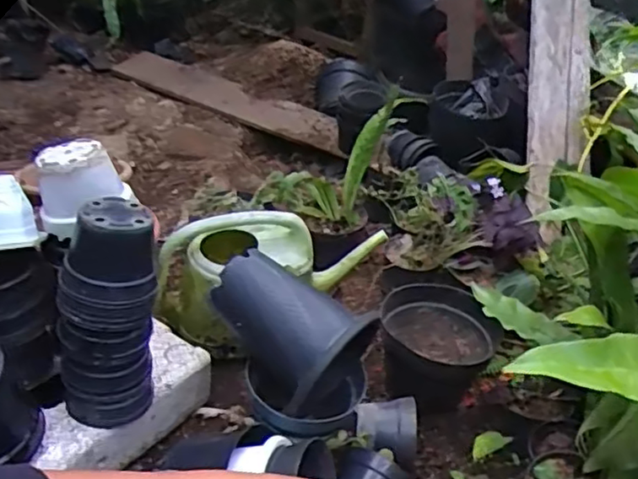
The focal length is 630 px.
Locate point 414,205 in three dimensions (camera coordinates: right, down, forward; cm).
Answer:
(25.7, -9.2, 168.8)

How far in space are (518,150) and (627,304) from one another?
124.8 cm

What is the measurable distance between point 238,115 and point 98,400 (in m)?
1.453

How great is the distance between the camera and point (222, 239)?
122.9 cm

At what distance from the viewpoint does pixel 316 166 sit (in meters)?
2.062

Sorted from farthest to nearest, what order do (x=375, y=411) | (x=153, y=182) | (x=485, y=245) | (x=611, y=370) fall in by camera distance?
(x=153, y=182)
(x=485, y=245)
(x=375, y=411)
(x=611, y=370)

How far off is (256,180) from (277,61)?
0.655 m

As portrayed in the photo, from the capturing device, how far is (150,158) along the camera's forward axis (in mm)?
2031

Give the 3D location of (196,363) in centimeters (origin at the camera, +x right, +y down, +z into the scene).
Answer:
(-21.4, 21.6, 110.1)

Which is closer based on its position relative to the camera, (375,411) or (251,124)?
(375,411)

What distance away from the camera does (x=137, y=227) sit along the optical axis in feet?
2.712

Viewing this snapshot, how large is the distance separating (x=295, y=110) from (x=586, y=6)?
0.965 m

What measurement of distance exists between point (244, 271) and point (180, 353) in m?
0.233

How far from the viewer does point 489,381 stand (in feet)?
4.126

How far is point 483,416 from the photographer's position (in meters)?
1.213

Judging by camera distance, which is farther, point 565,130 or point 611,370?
point 565,130

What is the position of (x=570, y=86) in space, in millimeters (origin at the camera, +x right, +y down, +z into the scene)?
(713, -433, 1783)

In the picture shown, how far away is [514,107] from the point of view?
1.880 metres

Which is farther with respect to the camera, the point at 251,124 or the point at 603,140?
the point at 251,124

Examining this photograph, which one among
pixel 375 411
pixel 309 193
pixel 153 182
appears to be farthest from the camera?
pixel 153 182

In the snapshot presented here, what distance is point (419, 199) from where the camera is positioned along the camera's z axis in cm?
165.4

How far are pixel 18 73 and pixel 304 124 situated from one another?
1126 mm

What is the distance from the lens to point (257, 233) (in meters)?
1.256
